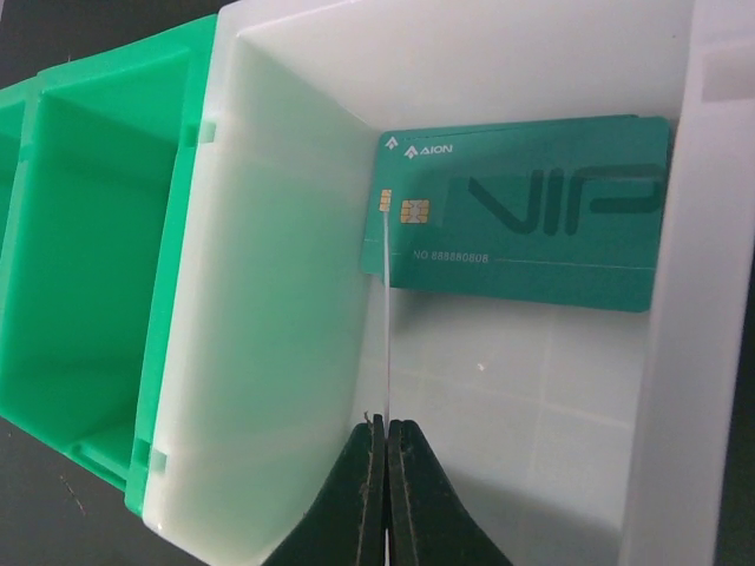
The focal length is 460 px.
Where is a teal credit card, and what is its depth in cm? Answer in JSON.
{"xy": [533, 211], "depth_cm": 14.2}
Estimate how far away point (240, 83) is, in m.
0.124
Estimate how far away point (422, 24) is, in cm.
10.5
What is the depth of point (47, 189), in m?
0.193
